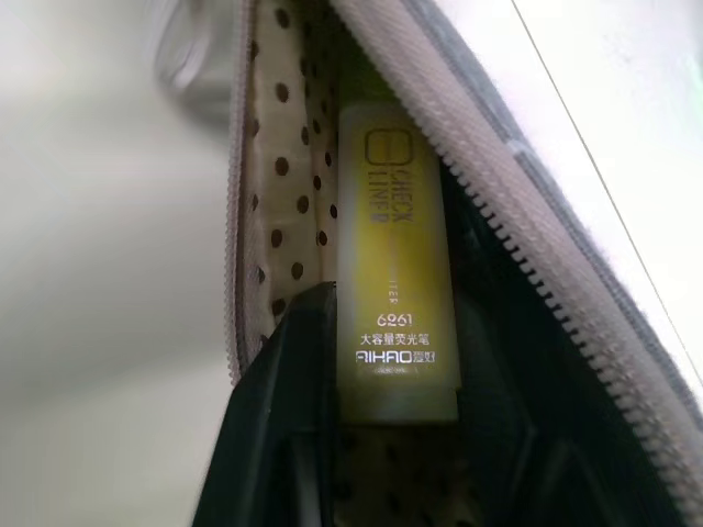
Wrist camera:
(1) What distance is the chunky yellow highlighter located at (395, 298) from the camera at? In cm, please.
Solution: 8.4 centimeters
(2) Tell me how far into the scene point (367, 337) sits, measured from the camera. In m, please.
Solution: 0.081 meters
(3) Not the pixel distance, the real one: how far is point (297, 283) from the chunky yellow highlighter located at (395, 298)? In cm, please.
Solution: 2.0 centimeters
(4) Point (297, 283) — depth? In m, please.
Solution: 0.086 meters
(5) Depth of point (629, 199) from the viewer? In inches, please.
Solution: 10.2 inches
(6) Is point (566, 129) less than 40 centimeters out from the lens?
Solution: Yes
